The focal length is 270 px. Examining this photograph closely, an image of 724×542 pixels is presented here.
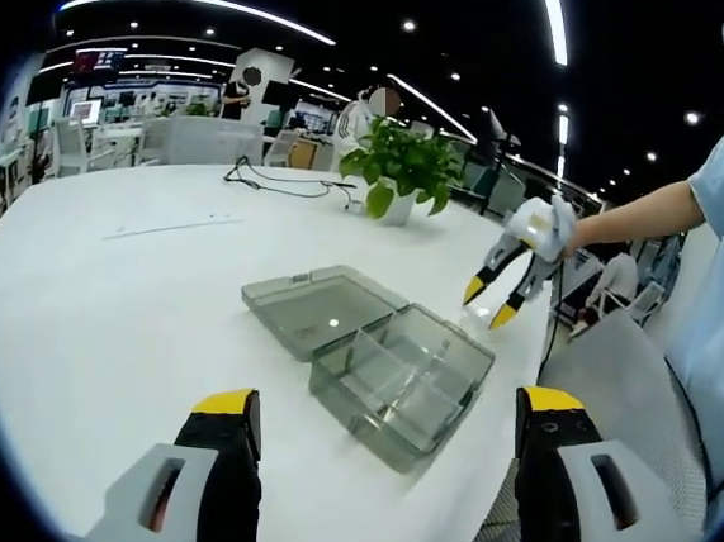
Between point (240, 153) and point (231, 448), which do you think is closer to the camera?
point (231, 448)

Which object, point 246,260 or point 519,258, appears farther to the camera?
point 519,258

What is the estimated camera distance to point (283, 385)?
0.682ft

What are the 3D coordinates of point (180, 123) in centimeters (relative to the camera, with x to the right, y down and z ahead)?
(-73.3, -57.8, 75.5)

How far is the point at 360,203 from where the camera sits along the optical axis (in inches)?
30.75

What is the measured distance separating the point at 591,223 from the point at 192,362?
1.758 feet

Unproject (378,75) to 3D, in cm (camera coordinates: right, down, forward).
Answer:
(23.1, -386.0, 423.1)

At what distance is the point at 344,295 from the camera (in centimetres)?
31.8

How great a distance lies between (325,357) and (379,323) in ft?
0.233

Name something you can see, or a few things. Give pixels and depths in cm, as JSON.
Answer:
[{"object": "box", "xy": [355, 397], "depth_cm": 16.8}]

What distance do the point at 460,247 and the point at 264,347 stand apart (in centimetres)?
68.7

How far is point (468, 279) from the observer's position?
556 mm

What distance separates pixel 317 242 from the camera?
0.497 meters

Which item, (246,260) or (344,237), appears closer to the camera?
(246,260)

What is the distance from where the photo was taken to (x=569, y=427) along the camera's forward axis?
0.059 m

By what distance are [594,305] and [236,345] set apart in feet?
9.436

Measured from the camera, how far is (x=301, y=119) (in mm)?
4515

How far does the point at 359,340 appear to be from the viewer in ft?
0.757
